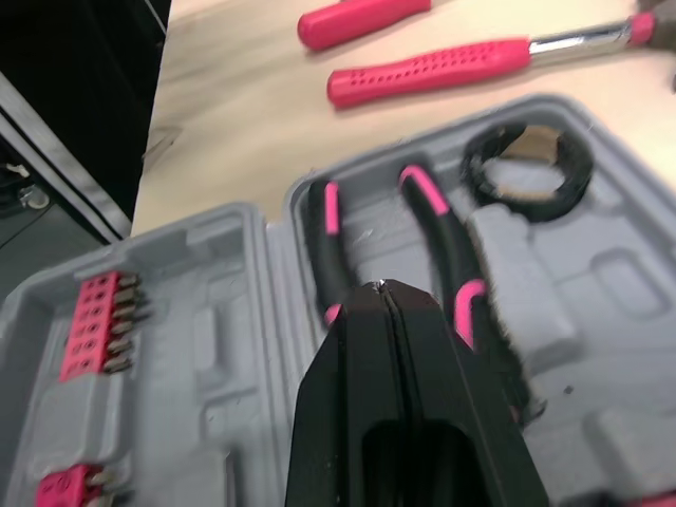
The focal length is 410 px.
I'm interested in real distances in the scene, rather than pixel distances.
Please give distance of point (589, 216) from point (247, 432). No need to be exact. Answer: 14 centimetres
Please give distance of point (489, 144) from point (590, 358). No need to be exact. Answer: 9 centimetres
Please give distance of point (433, 386) from point (267, 380). No need to be exact. Answer: 8 centimetres
